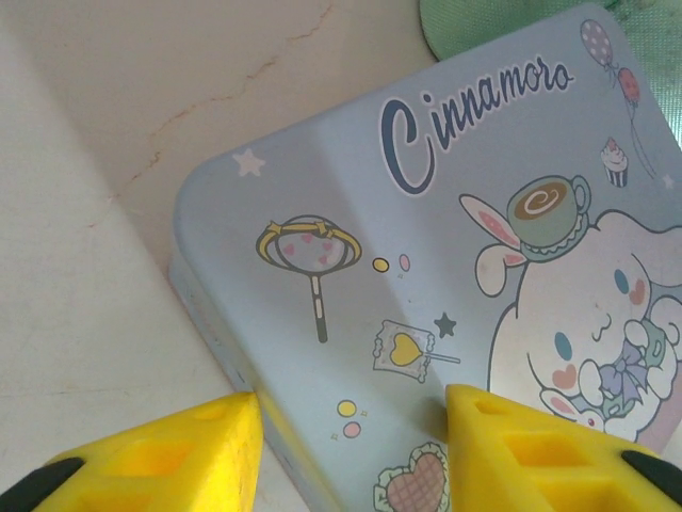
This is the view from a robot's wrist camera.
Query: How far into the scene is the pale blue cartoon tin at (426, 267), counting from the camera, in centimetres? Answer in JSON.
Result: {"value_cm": 9.3}
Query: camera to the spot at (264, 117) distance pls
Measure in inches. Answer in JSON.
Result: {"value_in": 6.5}
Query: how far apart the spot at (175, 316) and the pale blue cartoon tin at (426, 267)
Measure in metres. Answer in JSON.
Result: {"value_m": 0.089}
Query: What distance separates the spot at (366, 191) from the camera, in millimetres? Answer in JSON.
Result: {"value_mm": 90}
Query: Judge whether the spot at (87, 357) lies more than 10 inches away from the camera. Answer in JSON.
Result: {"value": false}
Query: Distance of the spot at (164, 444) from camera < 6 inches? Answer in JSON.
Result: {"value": true}
